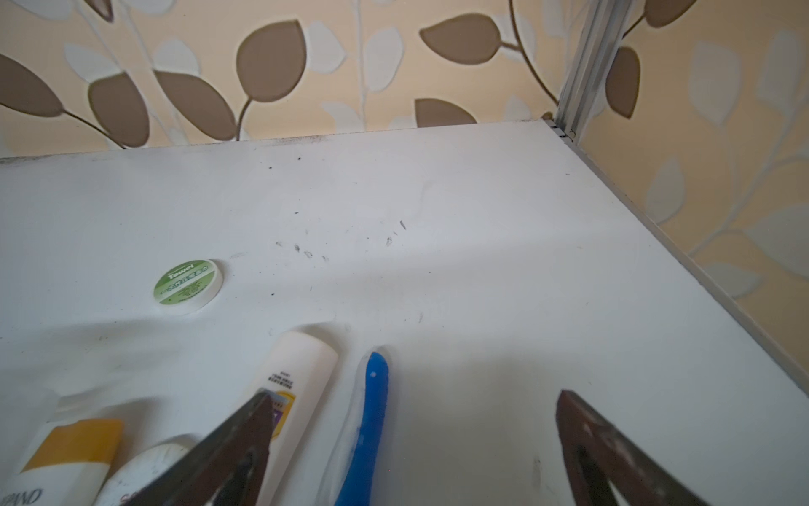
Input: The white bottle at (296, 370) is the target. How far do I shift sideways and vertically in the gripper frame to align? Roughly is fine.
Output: You'd move 7 centimetres left and 6 centimetres down.
